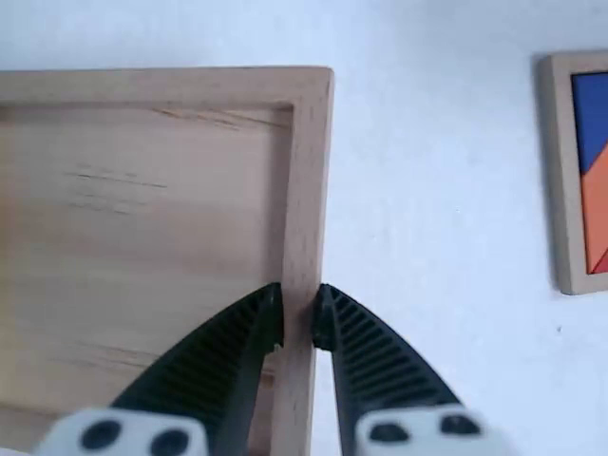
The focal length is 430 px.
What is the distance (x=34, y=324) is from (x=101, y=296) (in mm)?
29

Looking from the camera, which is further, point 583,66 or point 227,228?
point 583,66

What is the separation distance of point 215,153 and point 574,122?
0.170 m

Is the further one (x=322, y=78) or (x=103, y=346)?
(x=103, y=346)

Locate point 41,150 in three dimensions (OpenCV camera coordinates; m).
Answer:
(-0.100, -0.028, 0.156)

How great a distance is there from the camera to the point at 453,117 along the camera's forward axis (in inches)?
8.04

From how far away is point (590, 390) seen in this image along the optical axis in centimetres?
22.2

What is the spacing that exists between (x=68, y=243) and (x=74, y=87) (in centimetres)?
5.5

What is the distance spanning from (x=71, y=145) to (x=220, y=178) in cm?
5.7

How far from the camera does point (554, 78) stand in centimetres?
20.2

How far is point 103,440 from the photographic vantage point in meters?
0.071

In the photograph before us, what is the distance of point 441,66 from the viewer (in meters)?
0.202

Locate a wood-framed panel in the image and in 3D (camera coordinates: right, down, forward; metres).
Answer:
(578, 171), at (0.126, -0.027, 0.206)

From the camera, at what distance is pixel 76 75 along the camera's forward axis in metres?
0.145

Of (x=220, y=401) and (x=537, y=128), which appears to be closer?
(x=220, y=401)

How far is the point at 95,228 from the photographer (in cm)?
15.5

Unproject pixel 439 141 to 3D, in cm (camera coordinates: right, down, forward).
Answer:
(5.9, -4.2, 20.4)

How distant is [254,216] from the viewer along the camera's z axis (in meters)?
0.148
